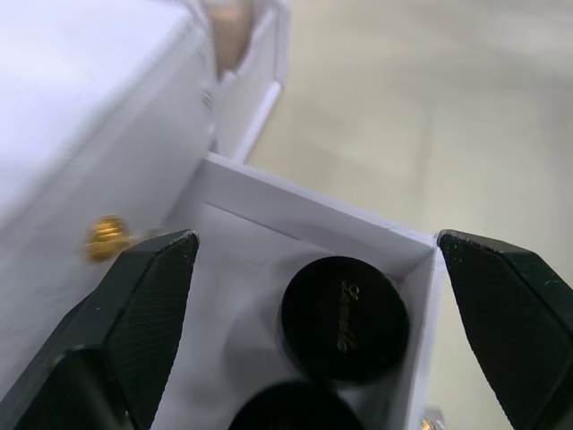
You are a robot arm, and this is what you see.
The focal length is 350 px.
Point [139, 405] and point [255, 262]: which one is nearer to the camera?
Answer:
The closer one is point [139, 405].
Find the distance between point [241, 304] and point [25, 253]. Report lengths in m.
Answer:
That's roughly 0.103 m.
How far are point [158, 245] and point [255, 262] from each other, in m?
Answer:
Around 0.105 m, point to point.
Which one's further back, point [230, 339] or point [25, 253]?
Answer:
It's point [230, 339].
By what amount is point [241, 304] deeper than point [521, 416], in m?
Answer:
It's 0.103 m deeper.
